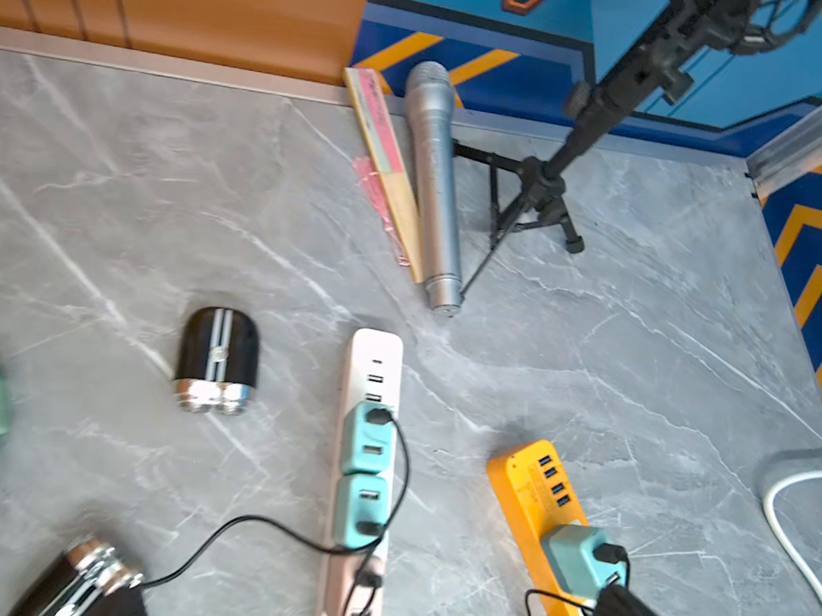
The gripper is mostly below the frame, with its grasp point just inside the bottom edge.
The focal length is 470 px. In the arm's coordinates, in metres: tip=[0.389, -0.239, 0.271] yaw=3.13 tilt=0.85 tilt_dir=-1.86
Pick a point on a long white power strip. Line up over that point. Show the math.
Long white power strip: pixel (371, 382)
Where the gripper would land: (263, 550)
Error right in the picture ≈ 0.069 m
Error up in the picture ≈ 0.111 m
Picture right, in the arm's axes = (cos(yaw), sin(yaw)) = (cos(3.13), sin(3.13)) = (-1.000, 0.012)
Picture up, in the arm's axes = (-sin(yaw), cos(yaw)) = (-0.012, -1.000)
Move = error right · picture right + error up · picture up = 0.069 · (-1.000, 0.012) + 0.111 · (-0.012, -1.000) = (-0.070, -0.110) m
New position = tip + move = (0.389, -0.239) + (-0.070, -0.110) = (0.319, -0.349) m
Distance to move = √((-0.070)² + (-0.110)²) = 0.130 m
Already lined up (within 0.02 m)? 0.130 ≥ 0.02, so no
